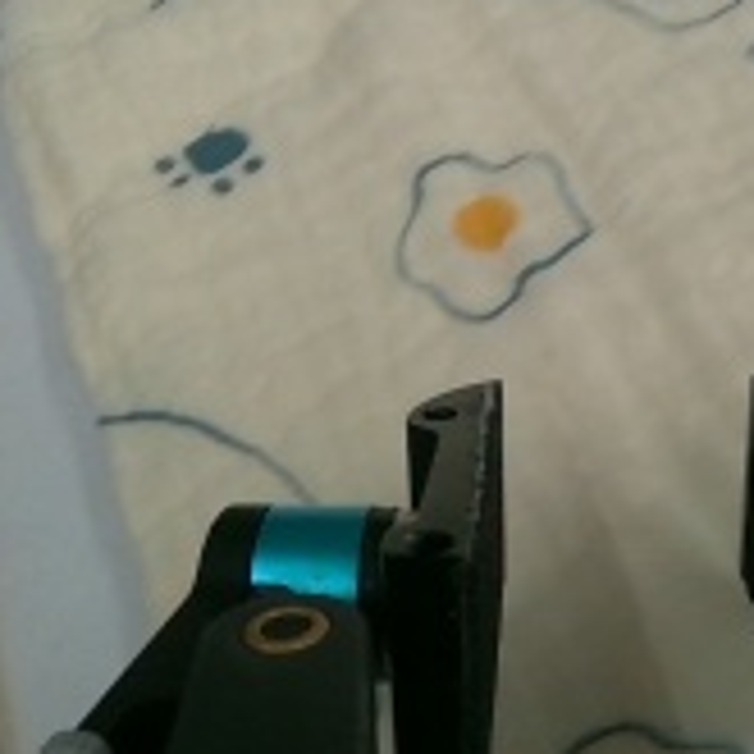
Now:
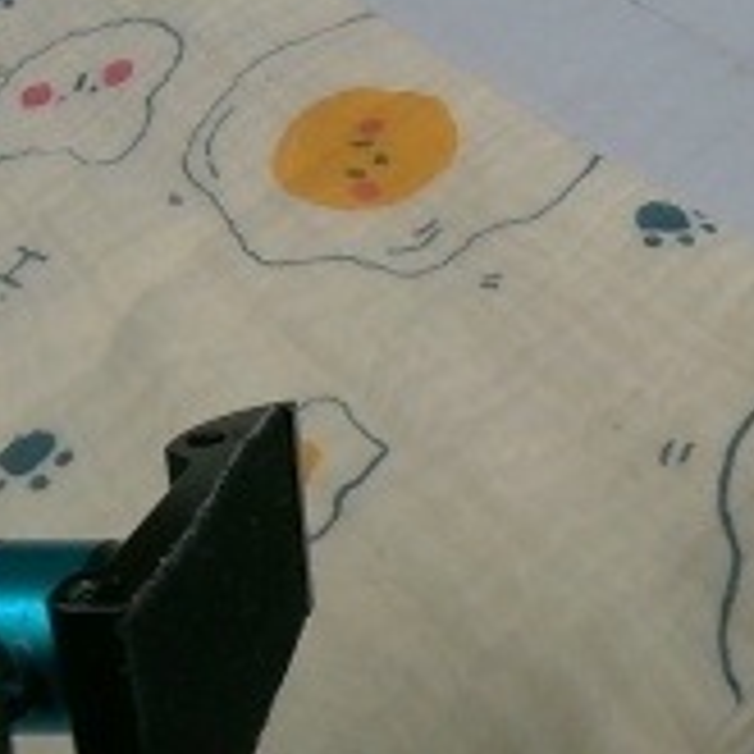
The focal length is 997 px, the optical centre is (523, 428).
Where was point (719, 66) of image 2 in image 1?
out of view
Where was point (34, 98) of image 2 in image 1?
out of view
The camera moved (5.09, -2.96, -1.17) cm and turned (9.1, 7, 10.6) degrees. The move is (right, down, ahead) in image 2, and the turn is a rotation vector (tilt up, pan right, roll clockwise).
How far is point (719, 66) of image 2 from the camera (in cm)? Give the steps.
Same point in image 1: out of view, so can't triangulate
Estimated depth ≈ 22.1 cm
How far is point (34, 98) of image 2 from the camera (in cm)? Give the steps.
Same point in image 1: out of view, so can't triangulate
Estimated depth ≈ 24.8 cm
